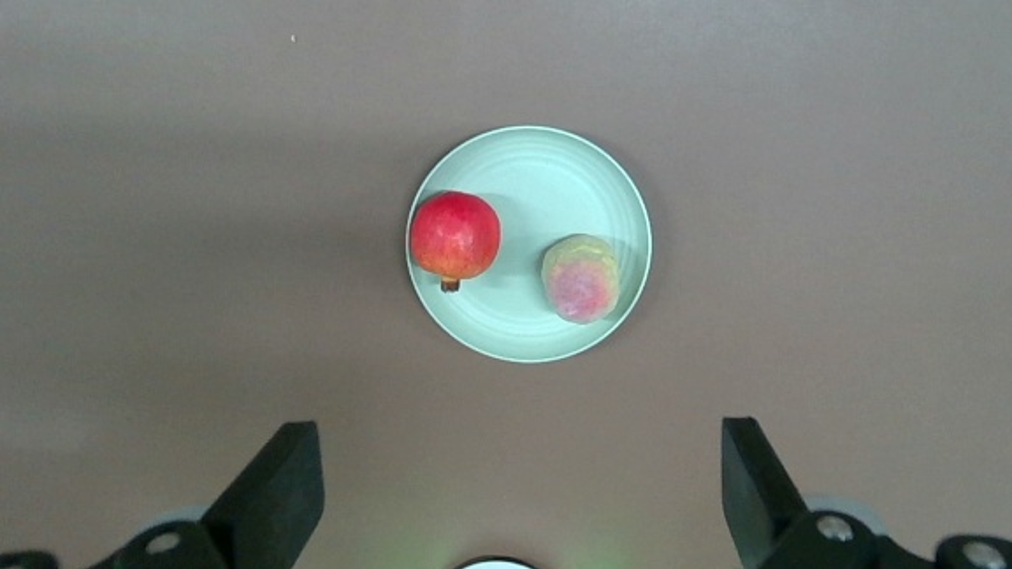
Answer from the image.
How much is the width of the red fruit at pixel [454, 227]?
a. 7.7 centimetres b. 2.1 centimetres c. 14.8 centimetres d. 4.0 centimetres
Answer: a
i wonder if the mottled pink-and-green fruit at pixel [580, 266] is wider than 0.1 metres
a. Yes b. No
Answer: b
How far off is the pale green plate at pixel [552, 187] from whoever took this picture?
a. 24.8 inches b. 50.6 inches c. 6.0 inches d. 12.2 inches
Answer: a
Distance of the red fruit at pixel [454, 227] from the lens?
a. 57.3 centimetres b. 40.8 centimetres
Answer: a
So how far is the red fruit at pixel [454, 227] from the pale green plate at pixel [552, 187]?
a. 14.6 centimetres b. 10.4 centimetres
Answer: b
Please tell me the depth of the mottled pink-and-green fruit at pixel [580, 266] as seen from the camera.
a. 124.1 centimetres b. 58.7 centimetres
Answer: b
